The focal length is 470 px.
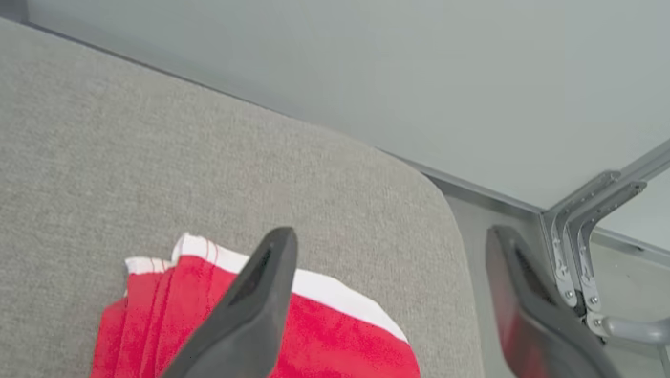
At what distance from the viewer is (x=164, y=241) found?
27.5 centimetres

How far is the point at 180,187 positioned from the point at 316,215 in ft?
0.289

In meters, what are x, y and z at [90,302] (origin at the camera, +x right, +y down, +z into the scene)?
(-0.116, 0.054, 0.241)

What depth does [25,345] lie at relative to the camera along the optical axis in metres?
0.219

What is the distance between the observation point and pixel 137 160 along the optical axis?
29.1cm

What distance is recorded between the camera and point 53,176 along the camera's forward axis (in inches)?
10.25

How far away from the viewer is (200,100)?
1.115ft

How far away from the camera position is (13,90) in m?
0.273

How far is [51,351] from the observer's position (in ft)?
0.731

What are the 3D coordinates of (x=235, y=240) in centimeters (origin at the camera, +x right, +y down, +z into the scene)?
(-5.9, 3.1, 29.7)

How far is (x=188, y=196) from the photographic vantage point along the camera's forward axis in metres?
0.297

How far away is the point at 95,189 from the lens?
0.269m

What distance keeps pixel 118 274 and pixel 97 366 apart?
1.76 inches

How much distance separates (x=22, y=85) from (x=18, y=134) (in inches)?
1.36

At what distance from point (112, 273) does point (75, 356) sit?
42 millimetres

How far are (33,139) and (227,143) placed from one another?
0.111 metres

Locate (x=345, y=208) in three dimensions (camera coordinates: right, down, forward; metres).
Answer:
(0.008, 0.013, 0.332)
